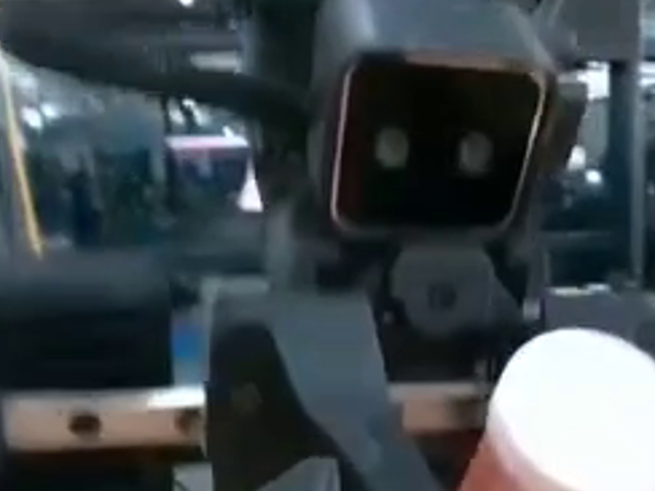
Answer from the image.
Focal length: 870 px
Q1. Looking at this photo, what's the depth of the spot at pixel (49, 293)?
A1. Approx. 16.3 cm.

Q2. Looking at this photo, what's the depth of the spot at pixel (119, 419)?
A2. Approx. 16.8 cm.

Q3. What's the camera's distance to the spot at pixel (471, 173)?
A3. Approx. 18.4 cm.

Q4. What is the distance between the camera and the spot at pixel (401, 470)?
A4. Approx. 13.4 cm.

